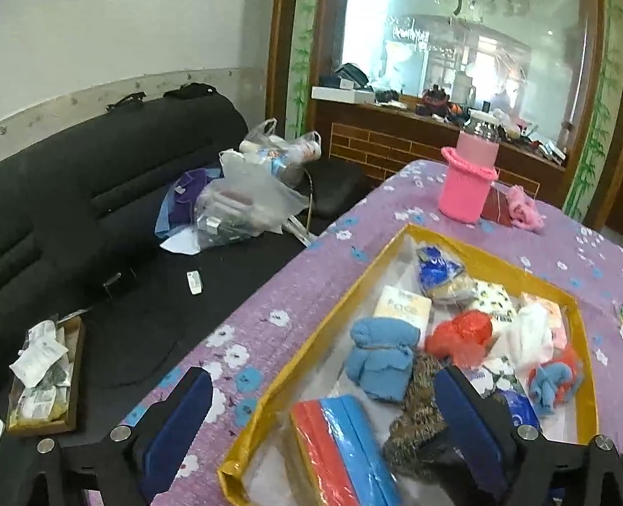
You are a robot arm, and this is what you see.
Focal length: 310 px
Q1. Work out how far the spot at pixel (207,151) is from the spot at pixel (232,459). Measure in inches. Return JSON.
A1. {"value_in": 45.8}

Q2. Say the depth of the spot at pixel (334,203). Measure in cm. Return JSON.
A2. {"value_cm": 111.5}

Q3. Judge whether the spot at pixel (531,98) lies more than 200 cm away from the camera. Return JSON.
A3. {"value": false}

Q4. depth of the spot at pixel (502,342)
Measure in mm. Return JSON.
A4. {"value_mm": 219}

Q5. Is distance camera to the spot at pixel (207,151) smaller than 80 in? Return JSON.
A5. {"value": true}

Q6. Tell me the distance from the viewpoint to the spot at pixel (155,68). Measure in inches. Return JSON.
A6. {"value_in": 38.5}

